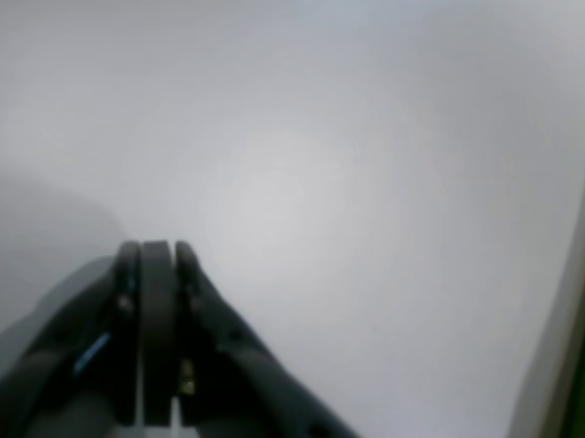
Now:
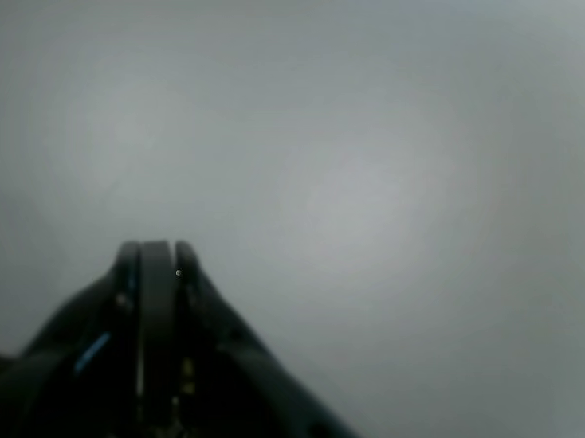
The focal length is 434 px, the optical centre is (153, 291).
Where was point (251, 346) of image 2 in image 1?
on the gripper
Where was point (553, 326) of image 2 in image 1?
out of view
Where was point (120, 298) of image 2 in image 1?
on the gripper
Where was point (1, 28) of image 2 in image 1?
out of view
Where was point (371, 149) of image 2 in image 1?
[79, 219]
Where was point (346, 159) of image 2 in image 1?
[46, 229]
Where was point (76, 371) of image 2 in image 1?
on the gripper
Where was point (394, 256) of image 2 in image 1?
hidden
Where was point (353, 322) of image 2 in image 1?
out of view
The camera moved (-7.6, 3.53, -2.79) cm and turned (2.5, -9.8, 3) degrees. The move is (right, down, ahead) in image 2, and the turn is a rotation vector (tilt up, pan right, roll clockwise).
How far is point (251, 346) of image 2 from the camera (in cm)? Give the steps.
Match in image 1: it moves with the camera, so can't triangulate
Depth ≈ 8.0 cm
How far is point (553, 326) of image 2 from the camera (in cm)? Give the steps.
Match in image 1: out of view, so can't triangulate
Depth ≈ 13.9 cm
